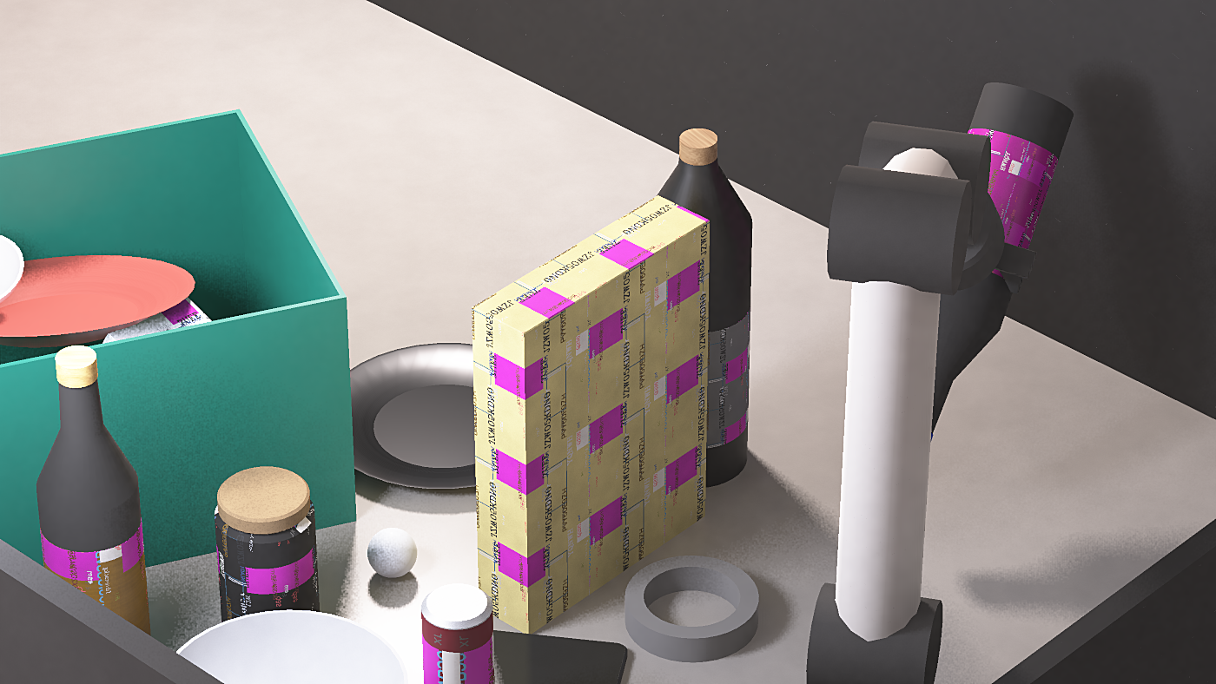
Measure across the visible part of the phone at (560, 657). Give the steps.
Actual size ≈ 10.2 cm
Opposite edges: (494, 657), (626, 657)
Size in pixels = 626 − 494 = 132 px
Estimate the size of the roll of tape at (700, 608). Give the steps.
Actual size ≈ 10.4 cm
Opposite edges: (624, 608), (757, 608)
Size in pixels = 757 − 624 = 133 px
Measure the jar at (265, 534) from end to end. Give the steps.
Actual size ≈ 11.0 cm
Opposite edges: (261, 467), (271, 610)
Size in pixels = √((271 − 261)² + (610 − 467)²) = 143 px
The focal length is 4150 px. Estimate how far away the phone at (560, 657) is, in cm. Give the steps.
Distance = focal length × actual size ÷ size in pixels = 4150 × 10.2 ÷ 132 = 320.7 cm
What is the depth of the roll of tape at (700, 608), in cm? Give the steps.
Distance = focal length × actual size ÷ size in pixels = 4150 × 10.4 ÷ 133 = 324.5 cm
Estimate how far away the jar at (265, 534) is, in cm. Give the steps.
Distance = focal length × actual size ÷ size in pixels = 4150 × 11.0 ÷ 143 = 319.2 cm
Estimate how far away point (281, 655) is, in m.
3.181
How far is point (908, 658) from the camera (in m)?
3.028
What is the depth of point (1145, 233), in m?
3.448
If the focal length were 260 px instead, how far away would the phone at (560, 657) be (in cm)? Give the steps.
Distance = focal length × actual size ÷ size in pixels = 260 × 10.2 ÷ 132 = 20.1 cm
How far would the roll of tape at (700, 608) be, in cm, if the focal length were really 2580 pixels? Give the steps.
Distance = focal length × actual size ÷ size in pixels = 2580 × 10.4 ÷ 133 = 201.7 cm
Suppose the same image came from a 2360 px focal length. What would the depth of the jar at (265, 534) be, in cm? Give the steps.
Distance = focal length × actual size ÷ size in pixels = 2360 × 11.0 ÷ 143 = 181.5 cm
